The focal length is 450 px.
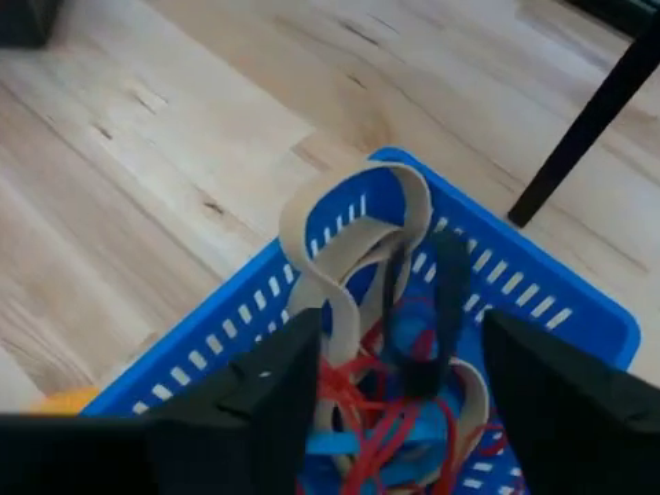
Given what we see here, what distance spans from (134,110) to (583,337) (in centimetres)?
24.5

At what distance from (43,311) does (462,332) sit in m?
0.179

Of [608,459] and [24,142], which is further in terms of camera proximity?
[24,142]

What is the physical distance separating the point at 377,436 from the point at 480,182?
0.499 feet

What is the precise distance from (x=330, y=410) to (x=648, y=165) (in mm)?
238

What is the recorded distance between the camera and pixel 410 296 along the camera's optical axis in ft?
0.656

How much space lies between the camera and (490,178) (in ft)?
0.791

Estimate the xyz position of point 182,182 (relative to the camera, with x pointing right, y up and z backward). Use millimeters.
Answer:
(-74, 33, -230)

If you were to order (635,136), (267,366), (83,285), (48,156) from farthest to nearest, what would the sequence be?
(635,136) > (48,156) > (83,285) > (267,366)

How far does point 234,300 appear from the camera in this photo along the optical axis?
0.473ft

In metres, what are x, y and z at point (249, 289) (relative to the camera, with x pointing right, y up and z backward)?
(-0.026, -0.014, -0.147)

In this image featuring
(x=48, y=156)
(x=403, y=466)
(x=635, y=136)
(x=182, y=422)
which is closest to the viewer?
(x=182, y=422)

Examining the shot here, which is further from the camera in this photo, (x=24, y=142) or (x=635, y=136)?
(x=635, y=136)

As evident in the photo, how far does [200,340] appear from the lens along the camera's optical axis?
0.461 feet

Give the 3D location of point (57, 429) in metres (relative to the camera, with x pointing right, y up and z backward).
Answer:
(-0.021, -0.014, -0.036)

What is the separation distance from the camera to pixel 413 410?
5.82 inches

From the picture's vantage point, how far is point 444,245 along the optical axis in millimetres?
167

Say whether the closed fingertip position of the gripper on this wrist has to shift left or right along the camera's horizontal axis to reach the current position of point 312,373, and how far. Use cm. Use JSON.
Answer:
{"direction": "left", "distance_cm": 2.1}

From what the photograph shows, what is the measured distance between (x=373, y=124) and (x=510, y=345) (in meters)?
0.192

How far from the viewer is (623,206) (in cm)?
23.6

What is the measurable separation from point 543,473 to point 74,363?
179 mm

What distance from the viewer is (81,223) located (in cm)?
21.6

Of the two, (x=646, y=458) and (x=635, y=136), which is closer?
(x=646, y=458)

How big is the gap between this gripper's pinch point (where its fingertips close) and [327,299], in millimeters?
49

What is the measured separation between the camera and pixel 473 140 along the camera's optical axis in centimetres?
25.3

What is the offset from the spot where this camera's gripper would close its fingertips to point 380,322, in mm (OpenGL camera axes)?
(3, -12, -73)

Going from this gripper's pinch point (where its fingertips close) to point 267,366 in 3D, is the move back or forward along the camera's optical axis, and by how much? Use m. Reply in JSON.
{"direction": "back", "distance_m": 0.035}
